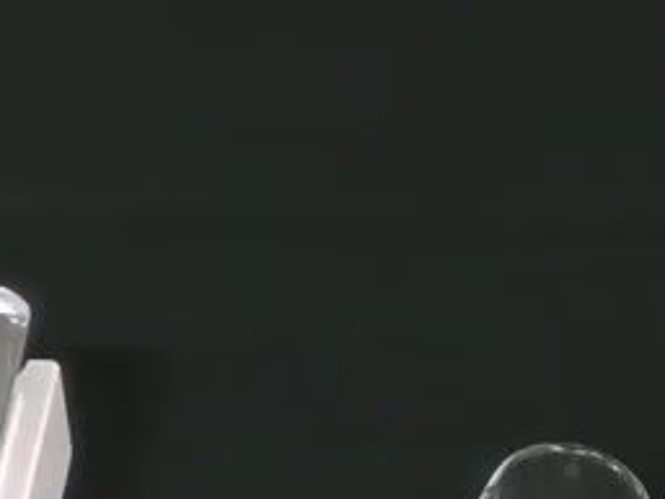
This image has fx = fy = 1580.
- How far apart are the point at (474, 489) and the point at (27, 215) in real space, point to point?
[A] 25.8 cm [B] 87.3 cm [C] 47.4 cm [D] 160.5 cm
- [A]
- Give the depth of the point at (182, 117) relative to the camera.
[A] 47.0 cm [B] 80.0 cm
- [B]
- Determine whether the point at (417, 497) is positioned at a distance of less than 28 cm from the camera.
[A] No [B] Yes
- [A]
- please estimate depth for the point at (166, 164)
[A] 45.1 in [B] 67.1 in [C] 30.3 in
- [C]
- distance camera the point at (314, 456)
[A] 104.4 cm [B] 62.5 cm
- [B]
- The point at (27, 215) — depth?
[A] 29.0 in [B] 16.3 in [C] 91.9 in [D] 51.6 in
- [A]
